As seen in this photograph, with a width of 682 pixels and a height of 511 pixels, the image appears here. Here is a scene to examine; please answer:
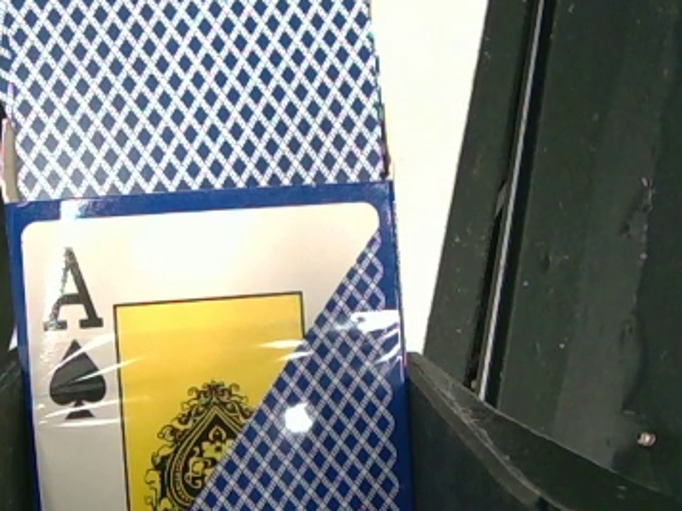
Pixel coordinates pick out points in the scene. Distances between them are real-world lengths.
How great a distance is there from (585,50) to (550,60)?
0.062ft

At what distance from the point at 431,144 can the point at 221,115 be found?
0.262 metres

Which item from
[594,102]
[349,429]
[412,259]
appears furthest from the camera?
[594,102]

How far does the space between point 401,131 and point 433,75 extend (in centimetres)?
3.3

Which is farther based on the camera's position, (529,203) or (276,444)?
(529,203)

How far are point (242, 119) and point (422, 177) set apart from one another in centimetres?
25.5

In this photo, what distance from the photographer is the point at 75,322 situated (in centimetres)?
11.8

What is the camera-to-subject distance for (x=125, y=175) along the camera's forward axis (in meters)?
0.123

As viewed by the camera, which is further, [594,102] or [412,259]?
[594,102]

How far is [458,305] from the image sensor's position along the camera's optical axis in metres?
0.377

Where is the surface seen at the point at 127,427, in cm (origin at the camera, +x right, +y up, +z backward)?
(-3.5, -2.8, -11.9)

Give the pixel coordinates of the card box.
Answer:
(219, 481)

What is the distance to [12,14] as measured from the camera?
0.122 metres

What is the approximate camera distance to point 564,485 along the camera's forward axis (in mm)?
85

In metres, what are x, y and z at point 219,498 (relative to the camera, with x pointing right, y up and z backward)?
(-0.020, -0.040, -0.122)

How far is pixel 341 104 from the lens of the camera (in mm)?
132

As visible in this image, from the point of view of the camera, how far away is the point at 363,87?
0.133 meters

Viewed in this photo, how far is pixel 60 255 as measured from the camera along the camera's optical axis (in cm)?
11.9
